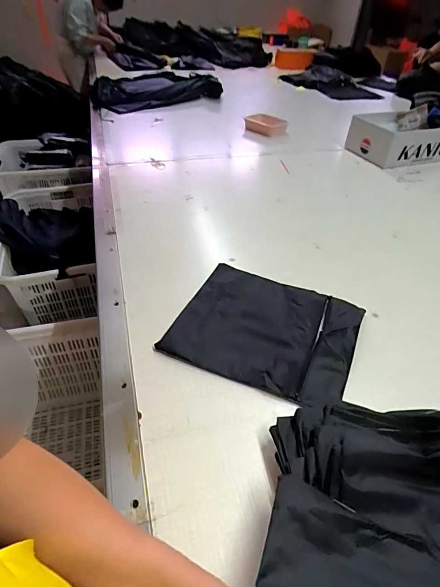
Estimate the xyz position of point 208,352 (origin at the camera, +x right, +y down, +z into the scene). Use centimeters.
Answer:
(-2.0, 10.0, 59.6)

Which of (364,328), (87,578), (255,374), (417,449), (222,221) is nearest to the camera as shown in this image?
(87,578)

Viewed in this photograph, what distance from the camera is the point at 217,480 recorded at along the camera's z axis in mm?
452

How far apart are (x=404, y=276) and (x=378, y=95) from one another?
208.0cm

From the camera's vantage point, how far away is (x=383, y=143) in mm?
1268

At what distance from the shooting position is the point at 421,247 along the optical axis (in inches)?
33.33

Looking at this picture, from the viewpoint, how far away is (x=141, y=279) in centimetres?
89.7

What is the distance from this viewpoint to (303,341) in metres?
0.603

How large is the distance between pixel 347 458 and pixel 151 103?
1659 mm

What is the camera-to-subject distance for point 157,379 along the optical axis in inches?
21.95

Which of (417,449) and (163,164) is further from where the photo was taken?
(163,164)

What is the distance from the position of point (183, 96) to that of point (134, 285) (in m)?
1.352

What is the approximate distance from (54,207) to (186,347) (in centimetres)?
162.3

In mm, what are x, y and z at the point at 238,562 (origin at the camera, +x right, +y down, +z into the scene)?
(20, 300, 389)

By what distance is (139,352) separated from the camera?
1.979 feet

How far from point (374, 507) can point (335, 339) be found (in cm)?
26.7

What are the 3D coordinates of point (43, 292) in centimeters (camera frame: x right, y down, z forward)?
(-72.7, -0.5, 144.0)

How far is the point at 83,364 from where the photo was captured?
1280 mm

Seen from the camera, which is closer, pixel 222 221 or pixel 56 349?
pixel 222 221

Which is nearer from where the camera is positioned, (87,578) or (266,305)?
(87,578)

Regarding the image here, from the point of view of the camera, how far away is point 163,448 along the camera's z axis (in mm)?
480

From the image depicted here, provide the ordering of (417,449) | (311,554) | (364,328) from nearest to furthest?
(311,554) → (417,449) → (364,328)

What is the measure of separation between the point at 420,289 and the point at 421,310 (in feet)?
0.219
